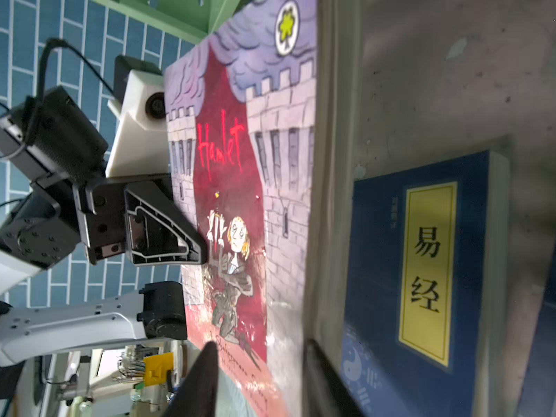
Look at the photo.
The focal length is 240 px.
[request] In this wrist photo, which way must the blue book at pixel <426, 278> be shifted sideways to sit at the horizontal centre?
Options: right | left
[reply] left
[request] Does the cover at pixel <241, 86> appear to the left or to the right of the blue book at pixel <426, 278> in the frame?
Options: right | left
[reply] left
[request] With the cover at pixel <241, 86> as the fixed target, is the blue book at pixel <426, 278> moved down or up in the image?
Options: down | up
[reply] up
